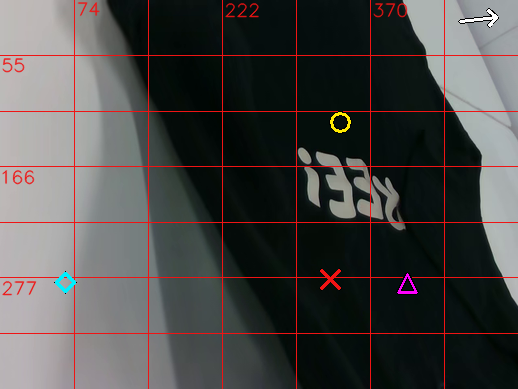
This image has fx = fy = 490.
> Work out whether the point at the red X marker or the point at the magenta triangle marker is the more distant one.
The point at the magenta triangle marker
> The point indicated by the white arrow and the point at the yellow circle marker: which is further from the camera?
The point indicated by the white arrow
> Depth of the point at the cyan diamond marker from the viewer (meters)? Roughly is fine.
0.20 meters
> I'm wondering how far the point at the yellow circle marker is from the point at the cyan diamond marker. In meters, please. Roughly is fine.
0.29 meters
